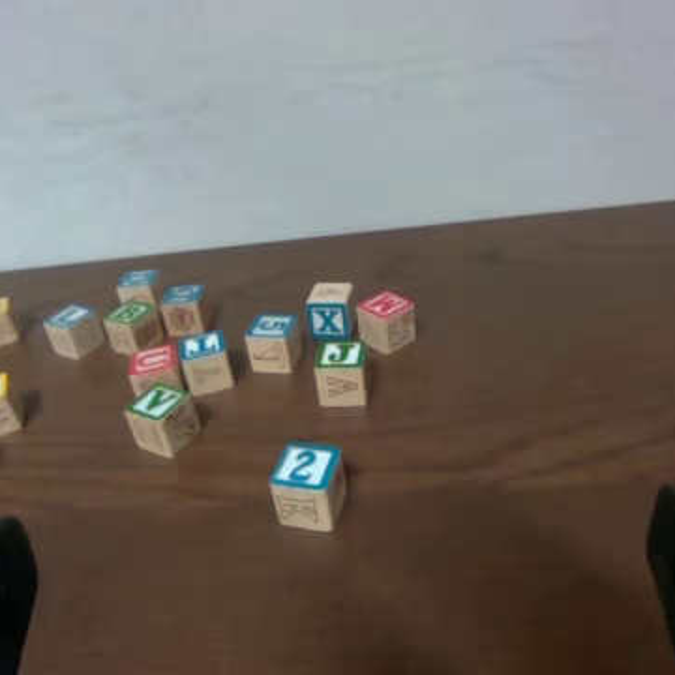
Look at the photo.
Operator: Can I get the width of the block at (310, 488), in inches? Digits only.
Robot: 1.6
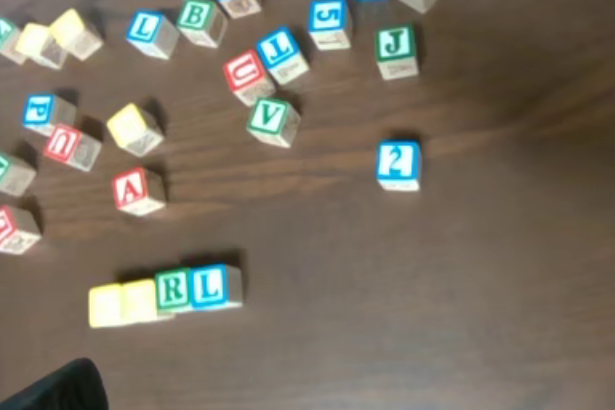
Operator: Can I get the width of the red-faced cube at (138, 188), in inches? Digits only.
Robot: 1.6
